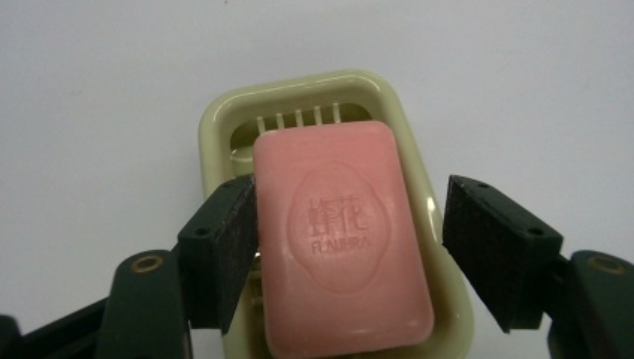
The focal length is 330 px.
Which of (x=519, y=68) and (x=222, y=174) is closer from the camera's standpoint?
(x=222, y=174)

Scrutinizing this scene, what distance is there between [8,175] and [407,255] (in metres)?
0.185

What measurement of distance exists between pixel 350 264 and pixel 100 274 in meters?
0.114

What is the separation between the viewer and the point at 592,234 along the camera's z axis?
0.494 feet

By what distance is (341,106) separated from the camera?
14.7 centimetres

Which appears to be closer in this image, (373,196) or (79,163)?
(373,196)

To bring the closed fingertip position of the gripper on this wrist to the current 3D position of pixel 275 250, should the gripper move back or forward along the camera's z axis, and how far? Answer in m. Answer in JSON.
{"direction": "back", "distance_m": 0.023}

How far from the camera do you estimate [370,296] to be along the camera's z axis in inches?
3.75

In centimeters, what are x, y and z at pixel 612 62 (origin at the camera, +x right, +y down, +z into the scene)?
(16.7, -6.7, 18.2)

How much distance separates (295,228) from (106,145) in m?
0.117

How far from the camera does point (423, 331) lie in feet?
0.313

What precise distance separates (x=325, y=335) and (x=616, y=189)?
164 millimetres

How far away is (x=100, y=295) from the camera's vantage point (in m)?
0.137

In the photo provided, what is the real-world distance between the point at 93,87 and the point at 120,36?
0.034 m

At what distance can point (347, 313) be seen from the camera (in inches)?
3.70

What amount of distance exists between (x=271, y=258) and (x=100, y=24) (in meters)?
0.180

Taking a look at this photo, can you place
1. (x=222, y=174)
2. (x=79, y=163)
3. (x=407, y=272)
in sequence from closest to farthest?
(x=407, y=272) → (x=222, y=174) → (x=79, y=163)

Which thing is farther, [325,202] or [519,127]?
[519,127]

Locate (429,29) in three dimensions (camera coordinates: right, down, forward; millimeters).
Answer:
(65, -87, 187)

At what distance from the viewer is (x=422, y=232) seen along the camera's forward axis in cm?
12.2

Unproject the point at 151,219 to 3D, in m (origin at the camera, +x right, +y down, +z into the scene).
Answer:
(-0.076, 0.018, 0.148)

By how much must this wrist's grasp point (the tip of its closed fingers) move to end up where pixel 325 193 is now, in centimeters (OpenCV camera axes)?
(-0.7, -0.3, -0.8)

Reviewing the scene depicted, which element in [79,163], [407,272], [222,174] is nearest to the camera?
[407,272]

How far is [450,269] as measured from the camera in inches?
4.48

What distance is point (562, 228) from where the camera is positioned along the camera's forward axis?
0.497 ft

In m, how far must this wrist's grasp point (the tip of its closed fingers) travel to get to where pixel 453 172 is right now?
0.074

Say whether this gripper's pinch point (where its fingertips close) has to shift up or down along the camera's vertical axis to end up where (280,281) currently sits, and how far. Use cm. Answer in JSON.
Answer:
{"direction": "down", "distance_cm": 2.2}
